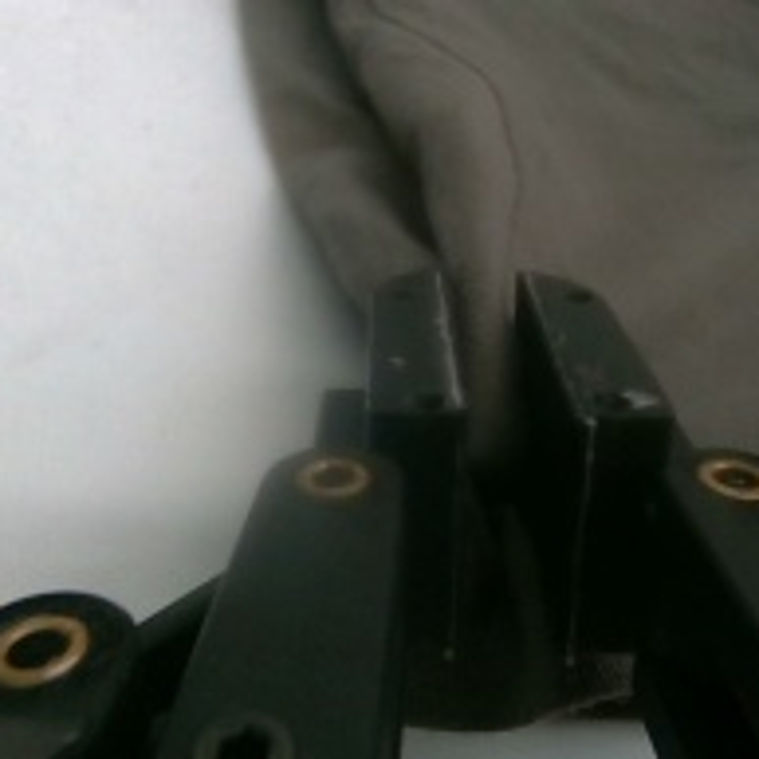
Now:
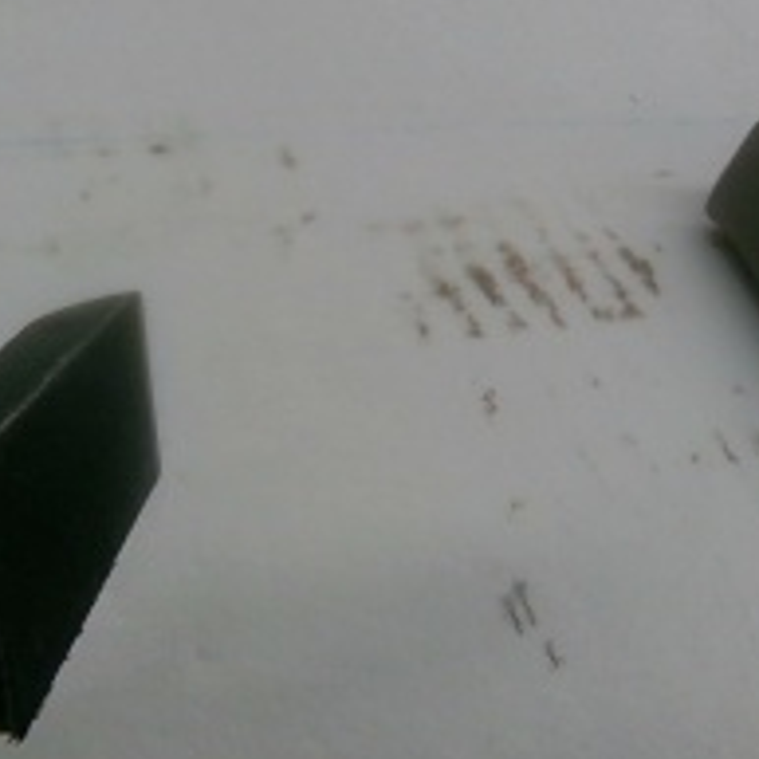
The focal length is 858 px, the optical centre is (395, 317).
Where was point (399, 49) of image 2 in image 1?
out of view
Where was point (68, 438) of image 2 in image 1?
on the gripper
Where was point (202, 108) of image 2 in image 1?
out of view
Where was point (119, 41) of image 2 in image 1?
out of view
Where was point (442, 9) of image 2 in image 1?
out of view
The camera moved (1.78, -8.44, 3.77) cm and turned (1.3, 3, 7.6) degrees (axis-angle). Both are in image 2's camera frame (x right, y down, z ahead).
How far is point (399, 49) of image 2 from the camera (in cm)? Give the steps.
Match in image 1: out of view, so can't triangulate
Estimated depth ≈ 27.0 cm
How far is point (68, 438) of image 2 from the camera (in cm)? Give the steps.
Match in image 1: it moves with the camera, so can't triangulate
Estimated depth ≈ 8.1 cm
